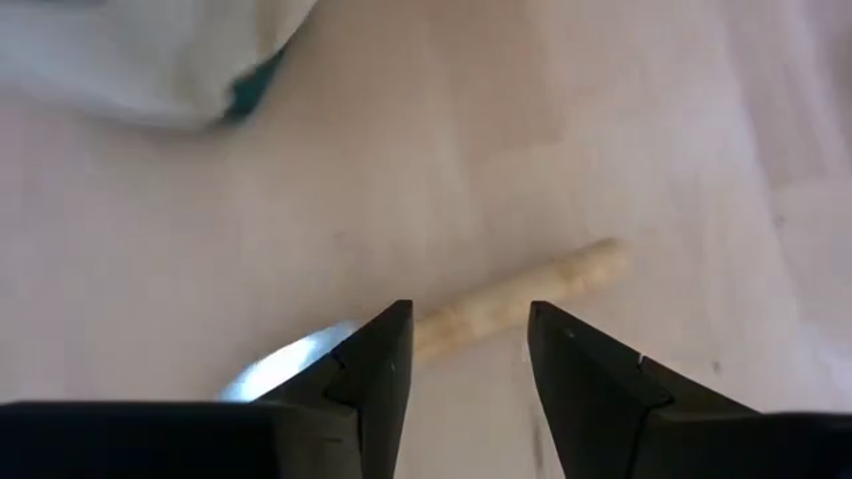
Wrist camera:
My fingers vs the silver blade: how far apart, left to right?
left by 6.7 cm
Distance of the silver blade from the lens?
17.0 cm
